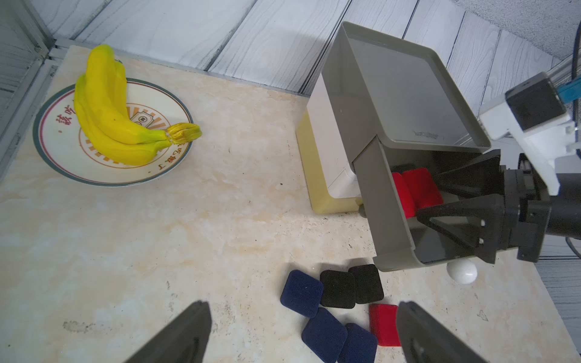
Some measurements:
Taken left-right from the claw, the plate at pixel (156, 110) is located 25.0 centimetres to the left.
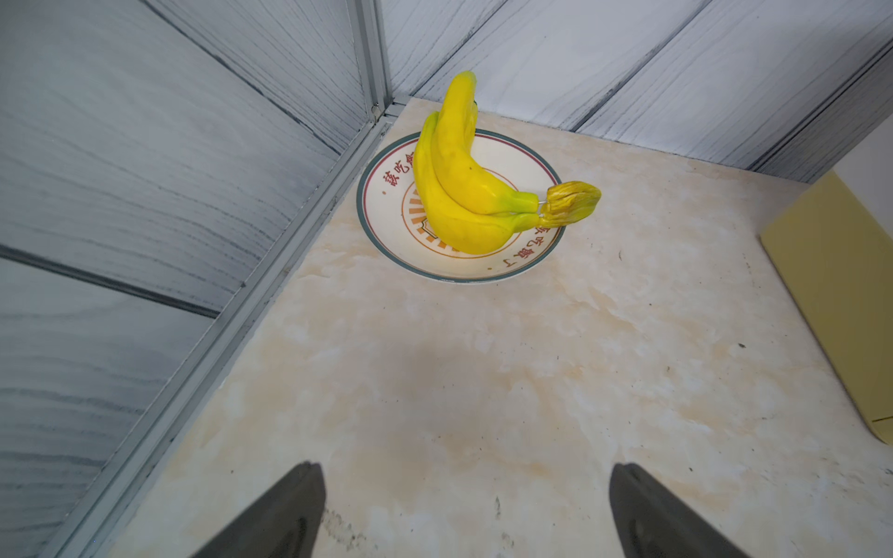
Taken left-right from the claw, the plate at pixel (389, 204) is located 6.4 centimetres to the left.
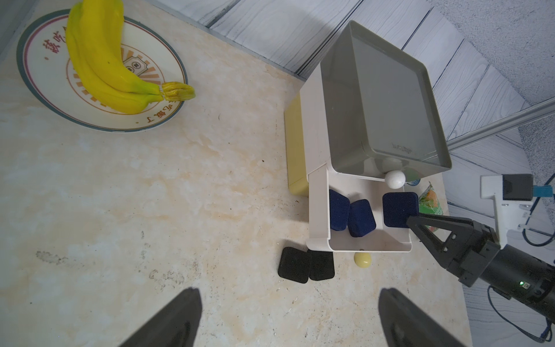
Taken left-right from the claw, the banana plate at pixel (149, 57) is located 23.5 centimetres to the left.
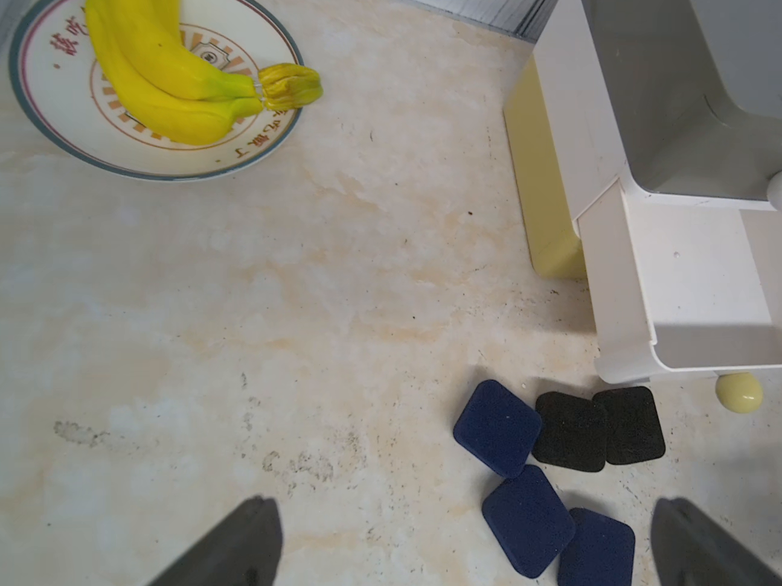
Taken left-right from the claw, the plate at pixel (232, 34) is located 19.5 centimetres to the left.
